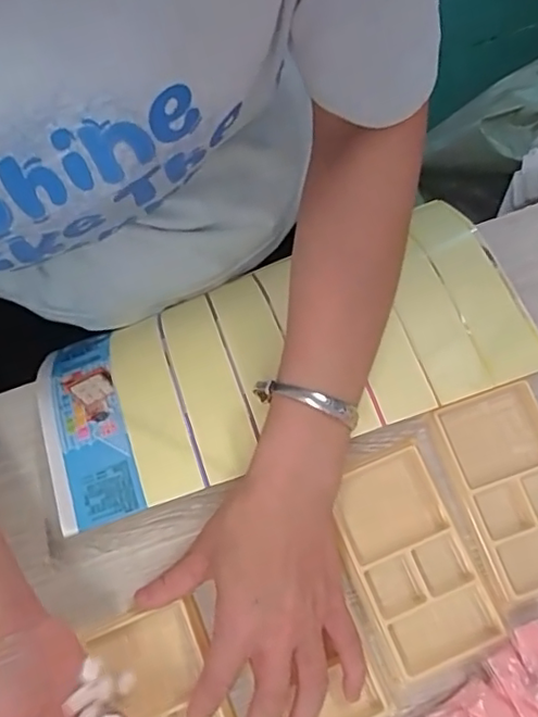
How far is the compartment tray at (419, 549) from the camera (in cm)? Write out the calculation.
Edge pixels: (362, 465), (454, 663)
Physical span ≈ 13.6 cm
Apparent span = √((454 - 362)² + (663 - 465)²) = 218 px
Focal length ≈ 620 px
Depth = focal length · physical span / apparent span = 620 · 13.6 / 218 = 38.7 cm
